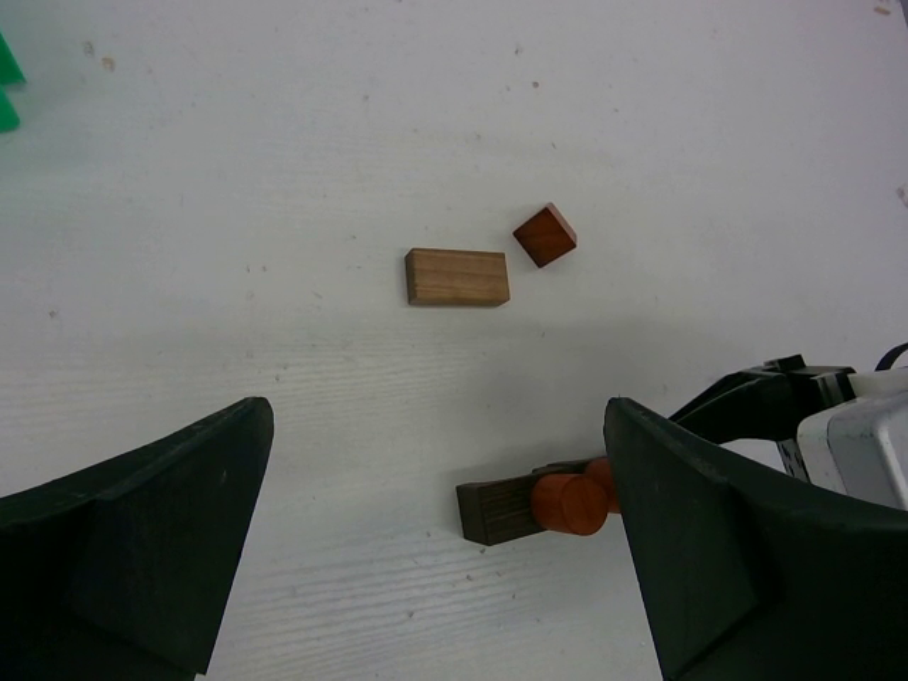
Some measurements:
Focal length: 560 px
Express, in the camera's frame, the shift needed to bring the light brown rectangular wood block located at (443, 277) to the location of the reddish-brown wedge block located at (546, 237): left/right, up/down, forward/back.
(1) left 6.4 centimetres, then down 2.9 centimetres, then forward 3.2 centimetres
(2) left 6.4 centimetres, then up 2.9 centimetres, then forward 3.2 centimetres
(3) right 6.4 centimetres, then up 2.9 centimetres, then forward 3.2 centimetres
(4) right 6.4 centimetres, then down 2.9 centimetres, then forward 3.2 centimetres
-> 3
width of the light brown rectangular wood block located at (443, 277) less than 2 centimetres?
(1) Yes
(2) No
-> 2
